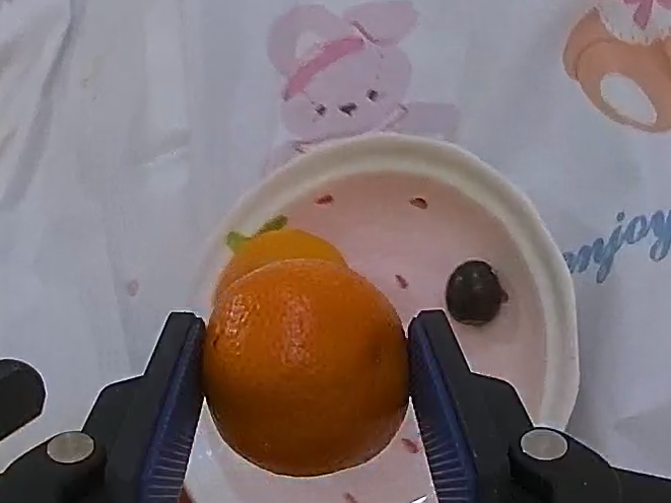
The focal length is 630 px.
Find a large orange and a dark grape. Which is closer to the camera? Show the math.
Large orange: pixel (307, 367), depth ~ 10.2 cm
Dark grape: pixel (474, 293), depth ~ 24.0 cm
Depths: 10.2 < 24.0
Answer: large orange
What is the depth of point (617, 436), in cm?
18.8
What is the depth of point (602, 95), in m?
0.245
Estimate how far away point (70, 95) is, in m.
0.455
